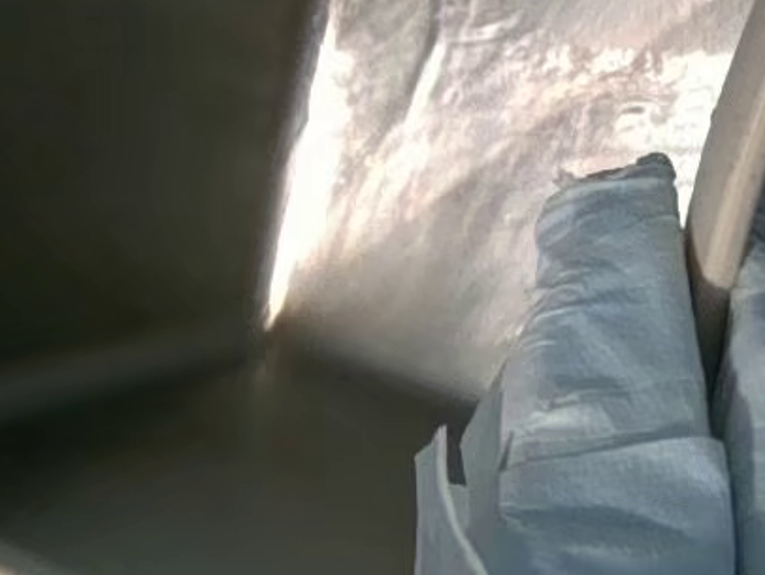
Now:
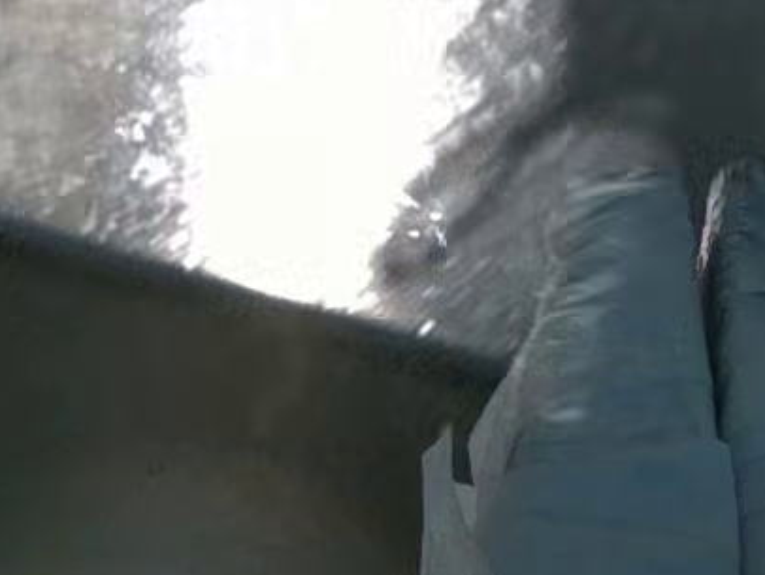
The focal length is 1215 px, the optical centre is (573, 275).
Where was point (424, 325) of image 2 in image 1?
out of view
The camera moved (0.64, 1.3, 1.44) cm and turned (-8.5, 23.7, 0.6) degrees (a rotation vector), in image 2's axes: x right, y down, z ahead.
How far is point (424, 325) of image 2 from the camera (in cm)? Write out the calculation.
Match in image 1: out of view, so can't triangulate
Depth by eye ≈ 46.3 cm
